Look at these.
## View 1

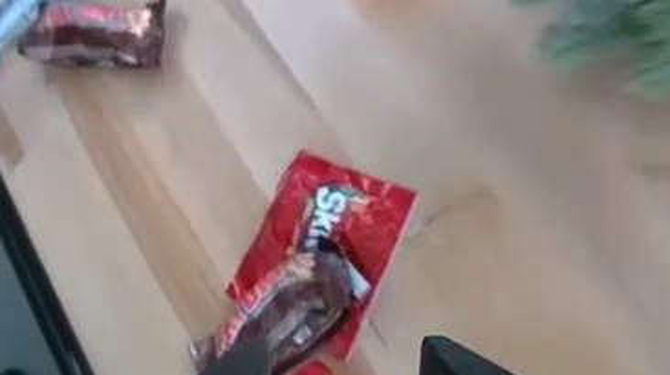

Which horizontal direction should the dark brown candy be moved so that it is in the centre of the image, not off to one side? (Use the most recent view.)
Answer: right
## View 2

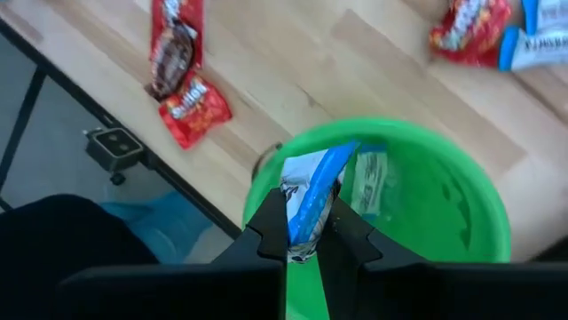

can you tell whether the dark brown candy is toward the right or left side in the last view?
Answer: left
